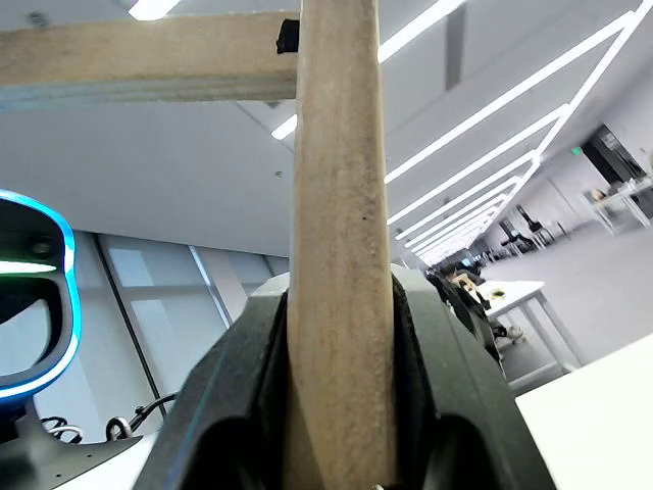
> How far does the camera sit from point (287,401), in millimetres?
About 64 mm.
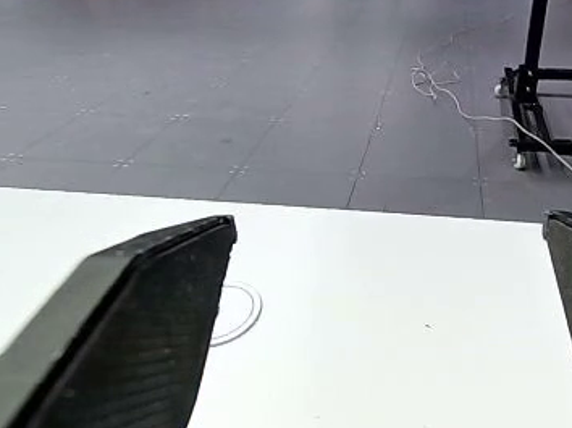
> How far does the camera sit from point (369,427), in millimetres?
About 264 mm.
